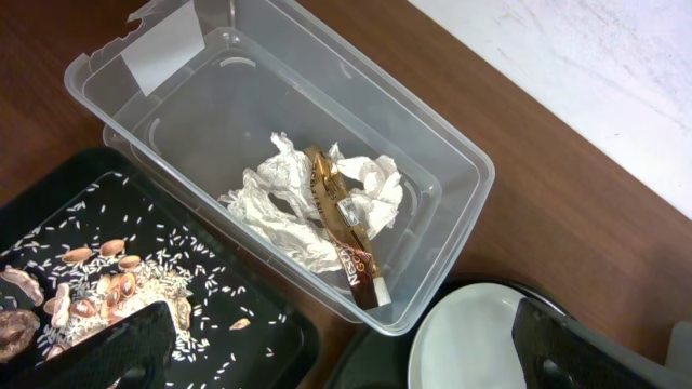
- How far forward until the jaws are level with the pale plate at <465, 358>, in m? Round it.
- Measured along the approach axis, the fingertips are short of the pale plate at <465, 358> by 0.18 m.
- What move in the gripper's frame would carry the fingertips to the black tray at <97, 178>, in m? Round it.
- The hand-frame displacement from the fingertips to the black tray at <97, 178> is 0.23 m to the left, 0.06 m down and 0.23 m forward.
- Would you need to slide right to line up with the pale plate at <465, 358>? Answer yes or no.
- Yes
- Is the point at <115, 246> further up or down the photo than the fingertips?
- In the photo, the point at <115, 246> appears further up.
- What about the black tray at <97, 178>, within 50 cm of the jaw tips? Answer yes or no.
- Yes
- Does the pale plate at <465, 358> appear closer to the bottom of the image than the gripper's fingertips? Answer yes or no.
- Yes.
